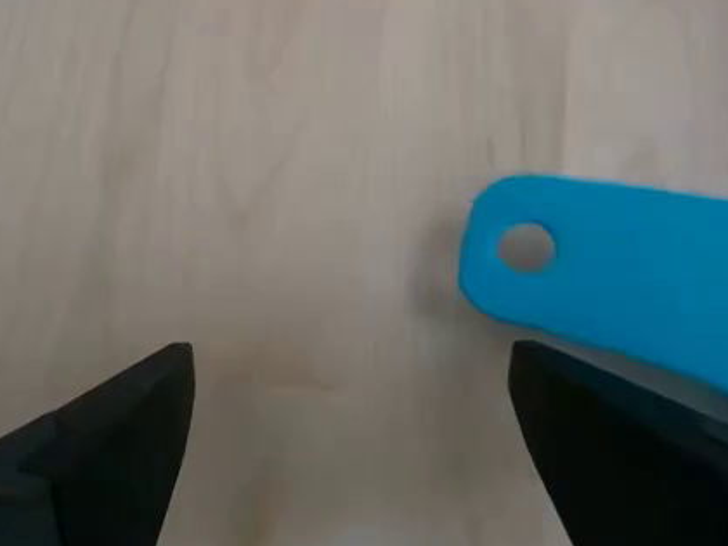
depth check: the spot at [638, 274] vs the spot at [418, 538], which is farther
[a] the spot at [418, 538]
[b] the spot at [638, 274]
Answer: a
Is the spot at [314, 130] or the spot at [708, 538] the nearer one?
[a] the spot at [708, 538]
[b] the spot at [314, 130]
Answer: a
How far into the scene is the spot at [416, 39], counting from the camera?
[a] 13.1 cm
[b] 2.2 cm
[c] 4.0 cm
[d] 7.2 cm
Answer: a
